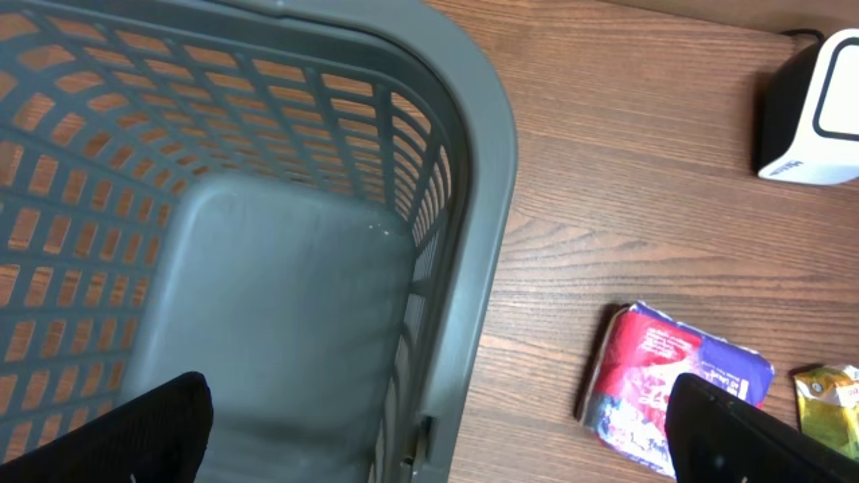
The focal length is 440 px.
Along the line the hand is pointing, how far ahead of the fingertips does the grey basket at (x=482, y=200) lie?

7.0 cm

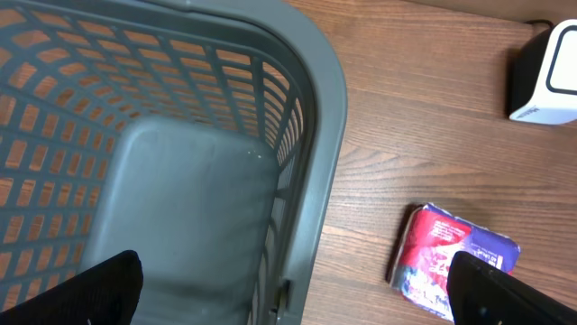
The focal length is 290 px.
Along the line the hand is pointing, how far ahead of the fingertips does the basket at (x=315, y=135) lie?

7.1 cm

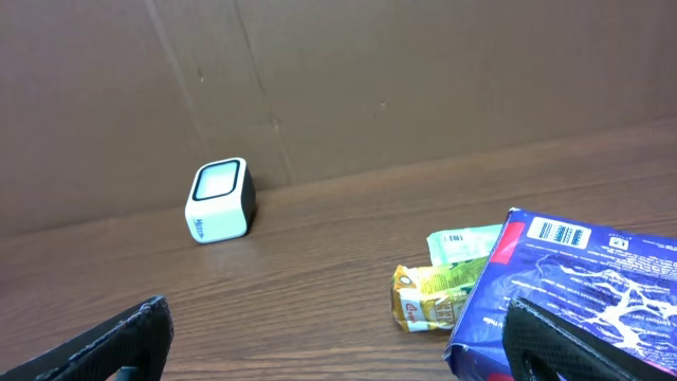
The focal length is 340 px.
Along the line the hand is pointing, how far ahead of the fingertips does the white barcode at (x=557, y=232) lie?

11.6 cm

